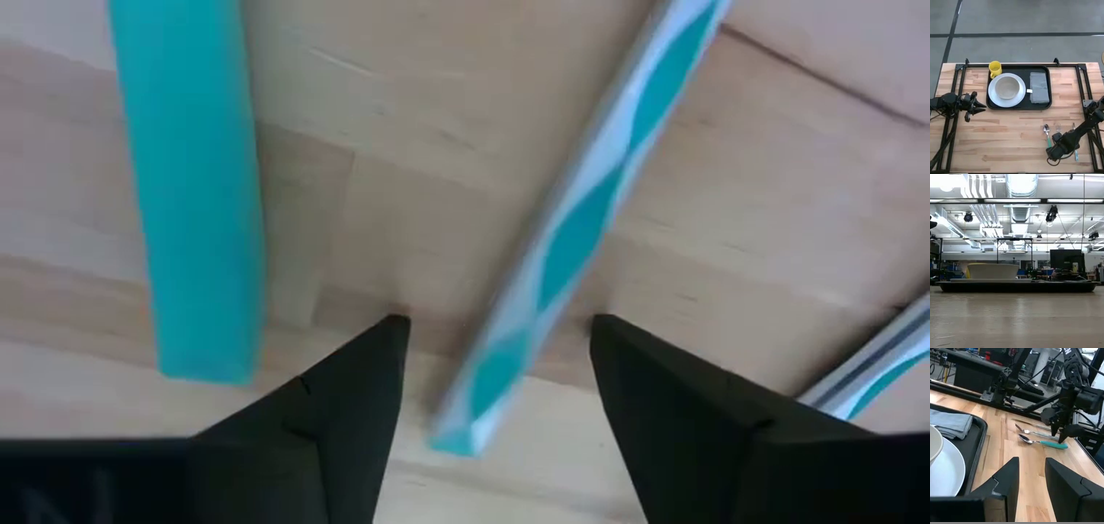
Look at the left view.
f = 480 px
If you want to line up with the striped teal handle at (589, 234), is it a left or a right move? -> Right
